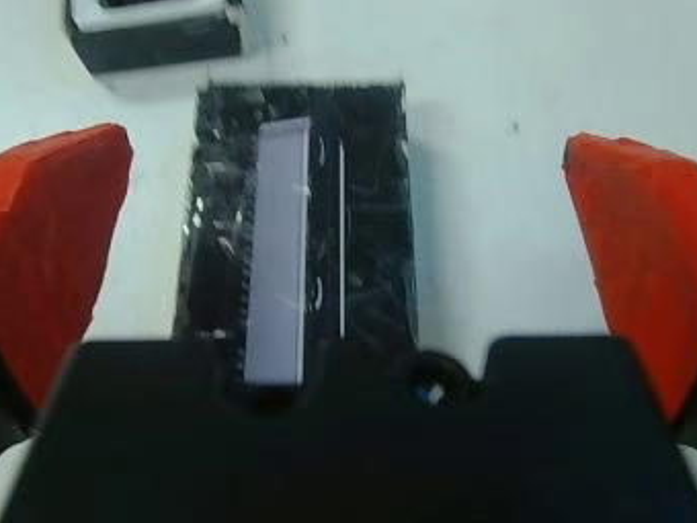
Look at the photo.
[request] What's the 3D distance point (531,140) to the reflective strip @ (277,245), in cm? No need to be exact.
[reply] 8 centimeters
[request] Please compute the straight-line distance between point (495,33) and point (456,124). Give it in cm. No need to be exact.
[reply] 4 centimeters
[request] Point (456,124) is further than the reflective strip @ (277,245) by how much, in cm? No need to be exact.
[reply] 4 centimeters
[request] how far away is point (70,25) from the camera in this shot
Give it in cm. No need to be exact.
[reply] 17 centimeters
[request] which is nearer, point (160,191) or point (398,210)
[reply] point (398,210)
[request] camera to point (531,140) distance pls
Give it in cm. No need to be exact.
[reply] 18 centimeters
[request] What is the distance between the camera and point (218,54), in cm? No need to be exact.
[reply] 18 centimeters
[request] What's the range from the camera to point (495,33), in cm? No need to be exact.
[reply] 19 centimeters
